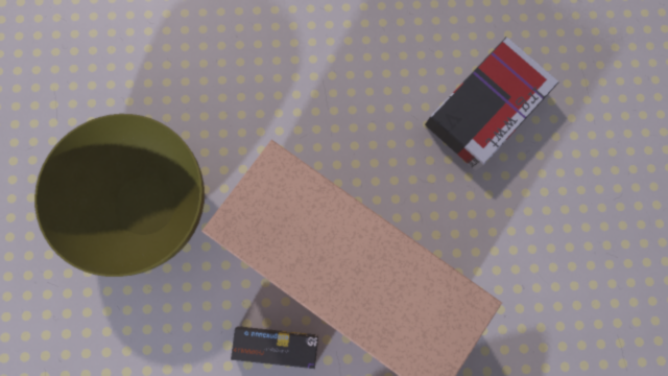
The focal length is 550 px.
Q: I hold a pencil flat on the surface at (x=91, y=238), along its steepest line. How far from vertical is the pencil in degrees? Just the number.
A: 37
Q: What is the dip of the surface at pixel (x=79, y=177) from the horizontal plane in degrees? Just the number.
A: 57
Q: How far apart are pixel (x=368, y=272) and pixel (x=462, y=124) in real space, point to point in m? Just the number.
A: 0.132
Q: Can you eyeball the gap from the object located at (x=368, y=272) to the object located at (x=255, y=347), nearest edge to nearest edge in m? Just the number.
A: 0.013
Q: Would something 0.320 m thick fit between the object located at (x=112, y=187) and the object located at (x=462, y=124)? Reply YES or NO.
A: NO
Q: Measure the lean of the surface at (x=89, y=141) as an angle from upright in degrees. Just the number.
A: 16
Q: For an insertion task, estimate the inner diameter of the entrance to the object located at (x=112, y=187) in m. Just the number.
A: 0.090
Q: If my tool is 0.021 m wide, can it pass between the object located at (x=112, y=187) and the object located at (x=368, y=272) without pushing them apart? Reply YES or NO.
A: NO
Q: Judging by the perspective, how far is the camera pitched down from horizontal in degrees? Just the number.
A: 80
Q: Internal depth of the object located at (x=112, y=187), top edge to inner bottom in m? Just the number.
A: 0.048
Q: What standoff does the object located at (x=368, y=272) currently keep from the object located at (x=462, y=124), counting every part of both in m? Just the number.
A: 0.075
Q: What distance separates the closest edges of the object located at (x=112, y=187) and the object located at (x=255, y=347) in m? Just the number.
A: 0.057
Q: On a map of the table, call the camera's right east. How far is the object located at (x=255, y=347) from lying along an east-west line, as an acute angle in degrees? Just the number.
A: 6
